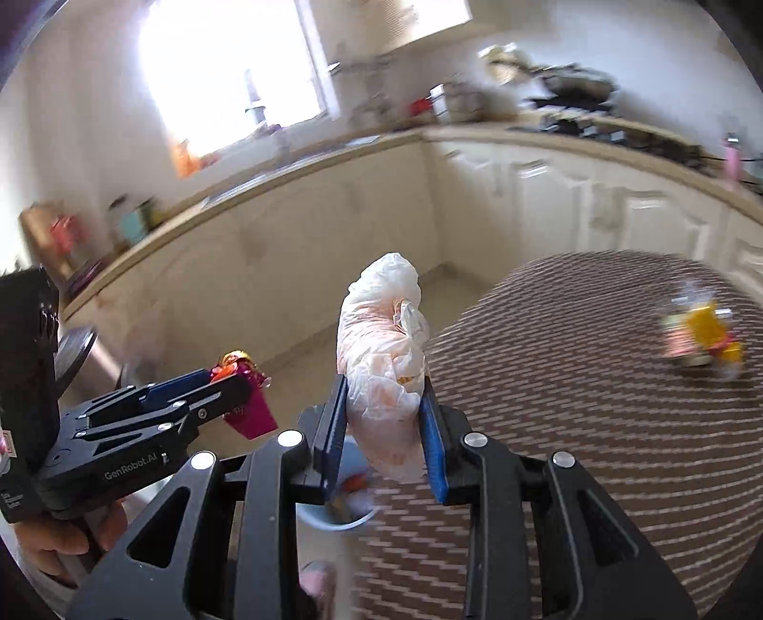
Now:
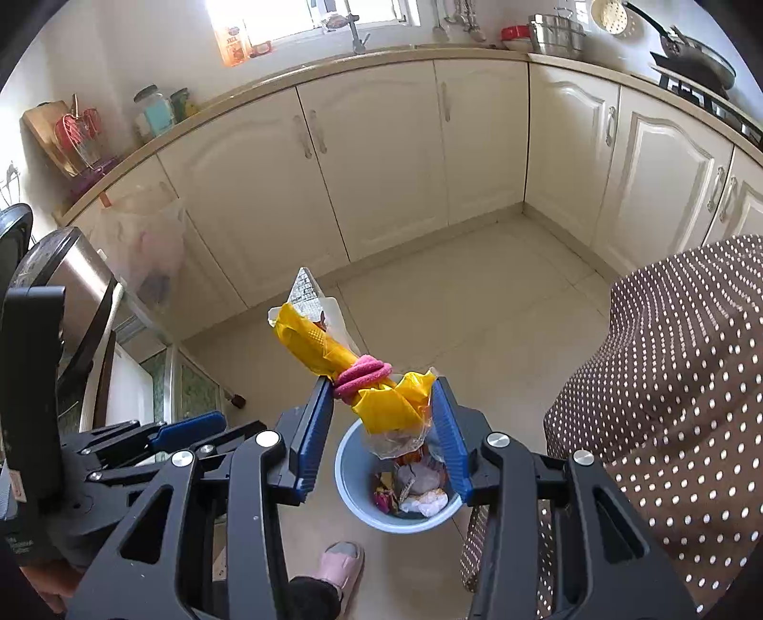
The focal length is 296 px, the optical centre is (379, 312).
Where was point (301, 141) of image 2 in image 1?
[244, 251]
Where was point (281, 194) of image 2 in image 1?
[236, 293]
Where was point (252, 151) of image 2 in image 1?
[209, 261]
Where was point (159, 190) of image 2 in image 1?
[142, 294]
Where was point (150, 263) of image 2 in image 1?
[142, 351]
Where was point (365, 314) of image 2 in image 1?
[315, 382]
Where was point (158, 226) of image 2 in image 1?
[145, 323]
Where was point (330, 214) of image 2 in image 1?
[276, 305]
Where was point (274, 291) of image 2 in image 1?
hidden
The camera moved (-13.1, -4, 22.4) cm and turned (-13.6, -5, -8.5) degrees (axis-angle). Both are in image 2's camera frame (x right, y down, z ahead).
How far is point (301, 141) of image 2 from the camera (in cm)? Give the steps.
In image 1: (244, 251)
Lens distortion: too large to triangulate
Depth ≈ 71.8 cm
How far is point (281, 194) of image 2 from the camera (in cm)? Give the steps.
In image 1: (236, 293)
Lens distortion: too large to triangulate
Depth ≈ 80.9 cm
